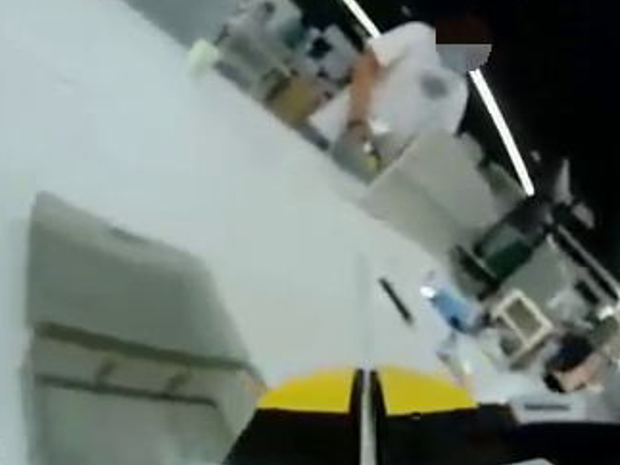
In the depth comparison of the spot at pixel (411, 275) and the spot at pixel (47, 33), the closer one is the spot at pixel (47, 33).
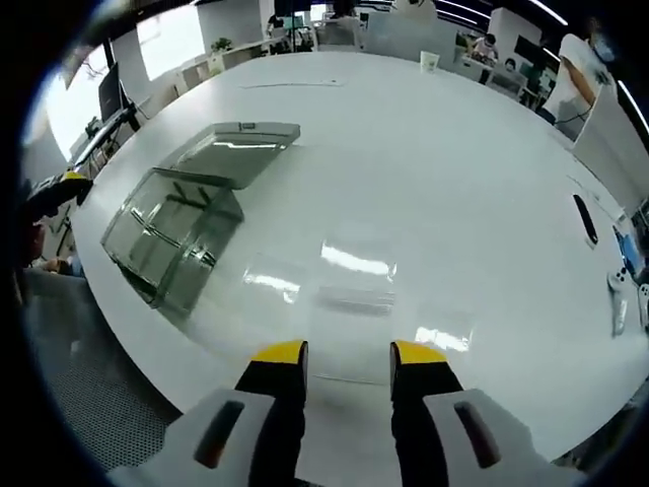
In the depth comparison of the spot at pixel (273, 286) and the spot at pixel (390, 79), the closer one is the spot at pixel (273, 286).
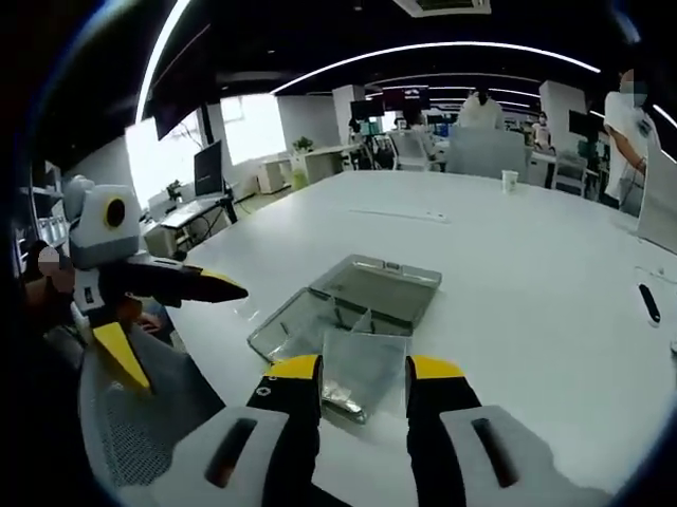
In the depth comparison of the spot at pixel (462, 288) and the spot at pixel (222, 182), the closer one is the spot at pixel (462, 288).
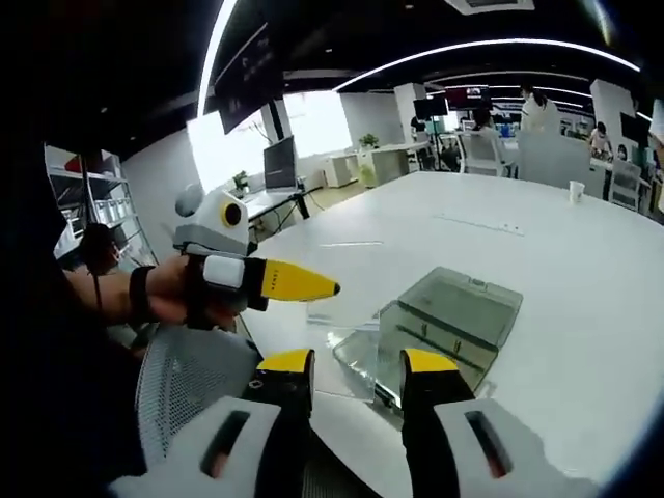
In the depth comparison of the spot at pixel (341, 141) and the spot at pixel (386, 278), the closer one is the spot at pixel (386, 278).
